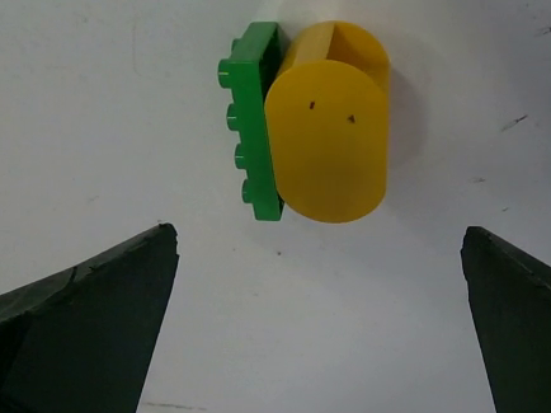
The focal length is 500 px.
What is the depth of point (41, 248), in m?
0.260
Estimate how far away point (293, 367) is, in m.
0.305
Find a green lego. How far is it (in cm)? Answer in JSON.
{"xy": [250, 67], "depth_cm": 15.0}
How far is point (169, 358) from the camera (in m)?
0.314
